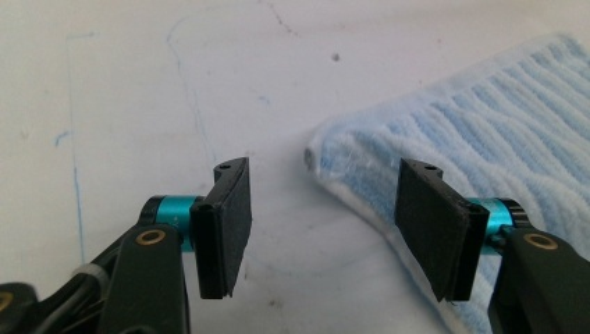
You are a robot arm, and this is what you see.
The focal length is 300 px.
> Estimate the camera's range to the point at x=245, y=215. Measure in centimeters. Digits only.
9.3
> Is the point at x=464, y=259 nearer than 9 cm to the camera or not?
yes
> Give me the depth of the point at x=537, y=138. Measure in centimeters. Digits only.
18.0
